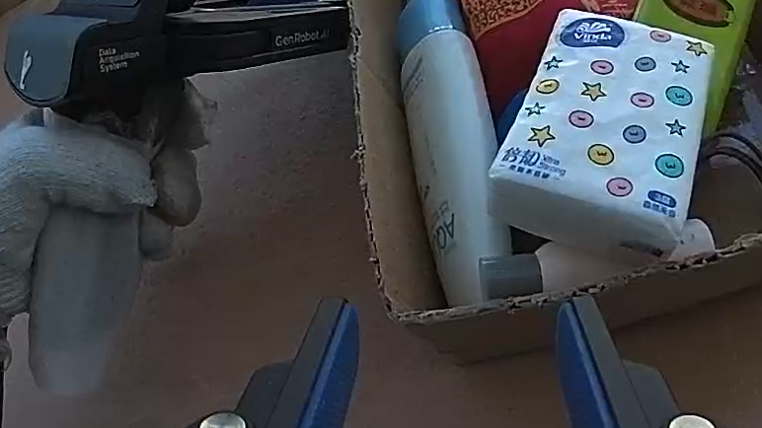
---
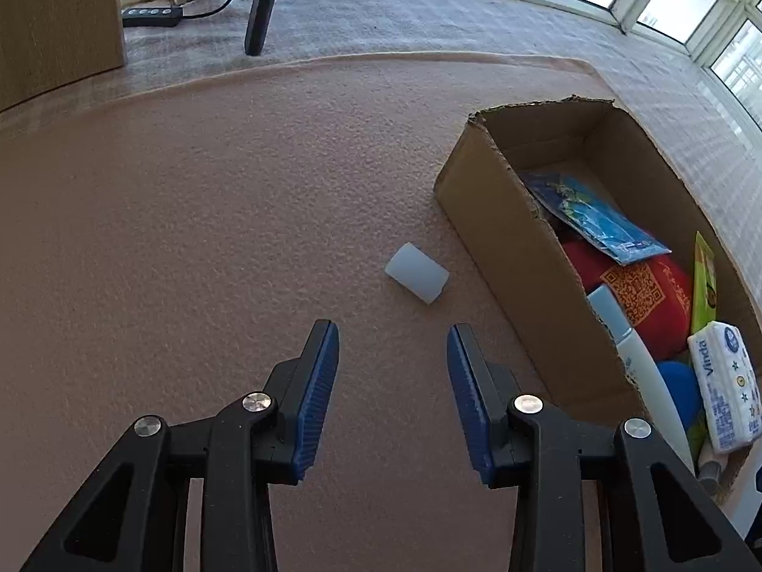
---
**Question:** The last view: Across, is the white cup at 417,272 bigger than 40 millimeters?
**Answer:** no

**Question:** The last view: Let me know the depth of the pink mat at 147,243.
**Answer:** Measured from the camera, the pink mat at 147,243 is 168 millimeters away.

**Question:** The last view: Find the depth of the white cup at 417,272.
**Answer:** The white cup at 417,272 sits 191 millimeters from the camera.

